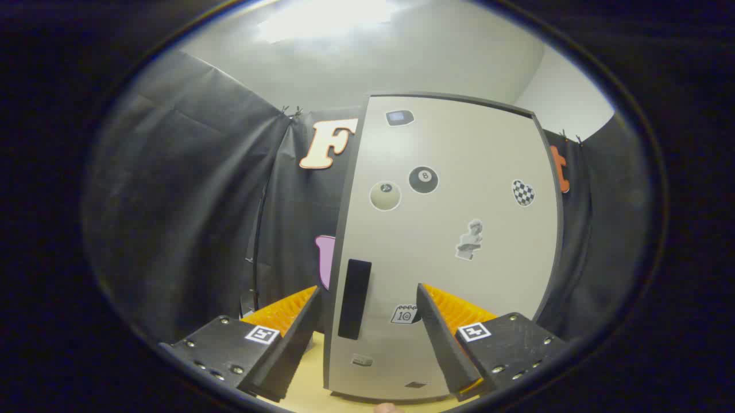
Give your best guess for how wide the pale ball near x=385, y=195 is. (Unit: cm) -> 4 centimeters.
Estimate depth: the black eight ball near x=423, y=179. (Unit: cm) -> 25 centimeters.
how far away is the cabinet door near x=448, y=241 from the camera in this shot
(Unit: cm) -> 23 centimeters.
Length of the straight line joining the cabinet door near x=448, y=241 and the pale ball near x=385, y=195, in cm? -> 11 centimeters.
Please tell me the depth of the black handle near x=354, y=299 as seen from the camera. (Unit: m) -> 0.23 meters.
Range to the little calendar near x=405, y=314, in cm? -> 22 centimeters.
